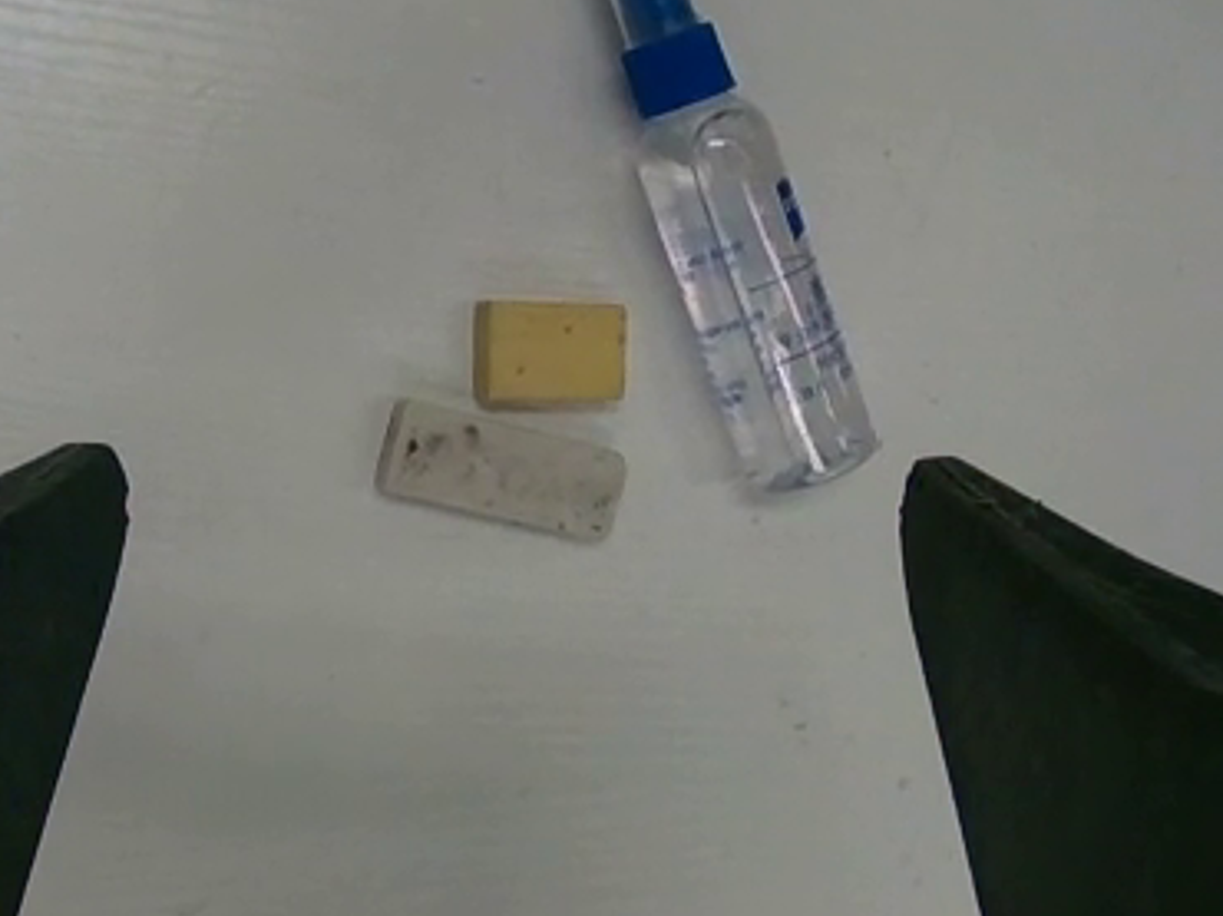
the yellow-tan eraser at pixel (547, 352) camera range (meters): 0.285
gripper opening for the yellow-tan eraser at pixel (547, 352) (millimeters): 23
